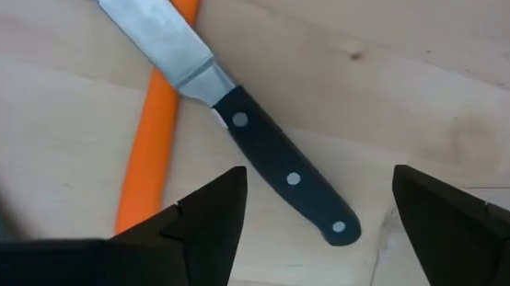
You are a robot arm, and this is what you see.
After a horizontal flip of the picture, would the black-handled serrated knife seen at column 271, row 154 sit further to the left or right than the orange utensil seen at column 159, row 130?
Left
In image pixel coordinates, with x growing rightward, does the black-handled serrated knife seen at column 271, row 154 have a larger x value than the orange utensil seen at column 159, row 130?
Yes
